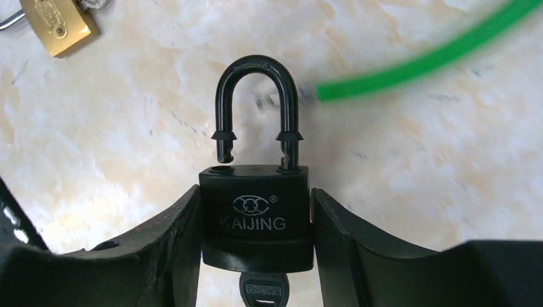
Measured in 3D, the distance from pixel 502,47 to pixel 79,148 is 265 mm.
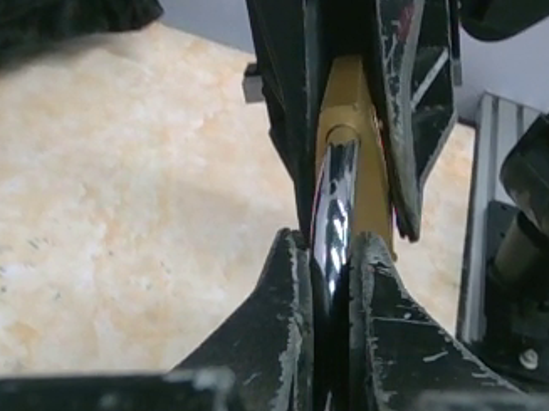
Measured in 3D, the distance from pixel 316,15 to pixel 69,71 is 538 mm.
